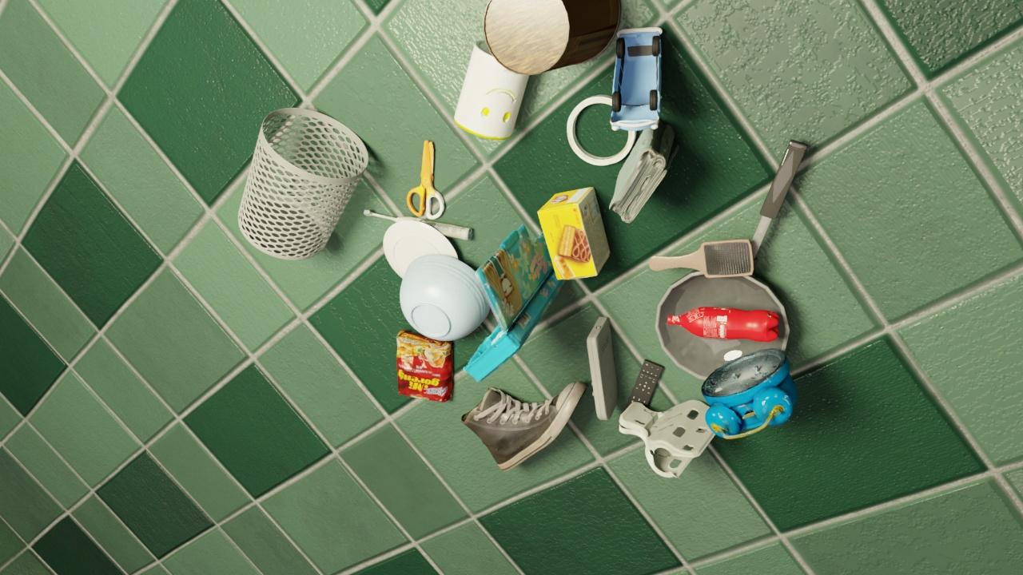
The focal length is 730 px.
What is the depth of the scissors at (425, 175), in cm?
111.1
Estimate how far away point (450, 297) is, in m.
1.115
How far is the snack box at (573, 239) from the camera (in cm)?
102.0
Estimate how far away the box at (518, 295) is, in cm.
101.1
